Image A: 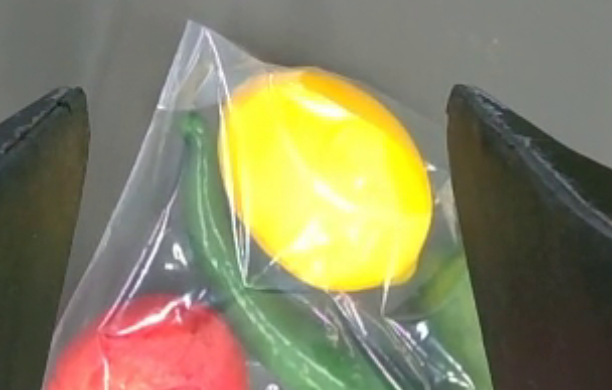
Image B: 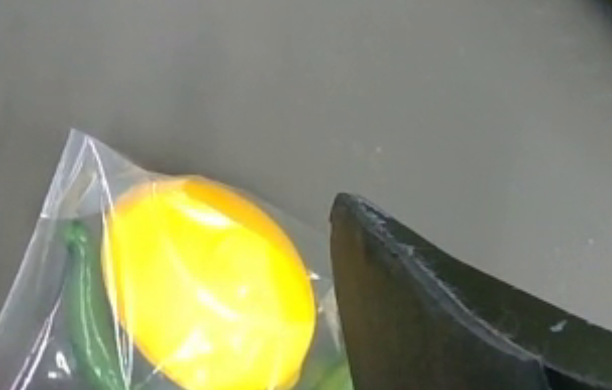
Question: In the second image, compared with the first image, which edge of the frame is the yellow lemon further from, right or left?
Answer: right

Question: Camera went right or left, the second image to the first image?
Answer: left

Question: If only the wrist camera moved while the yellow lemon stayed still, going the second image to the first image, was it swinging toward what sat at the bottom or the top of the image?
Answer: the bottom

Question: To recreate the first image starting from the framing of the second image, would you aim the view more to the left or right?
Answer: left

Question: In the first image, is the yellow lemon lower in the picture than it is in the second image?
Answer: no

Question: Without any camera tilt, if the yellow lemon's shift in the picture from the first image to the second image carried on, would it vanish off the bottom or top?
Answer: bottom

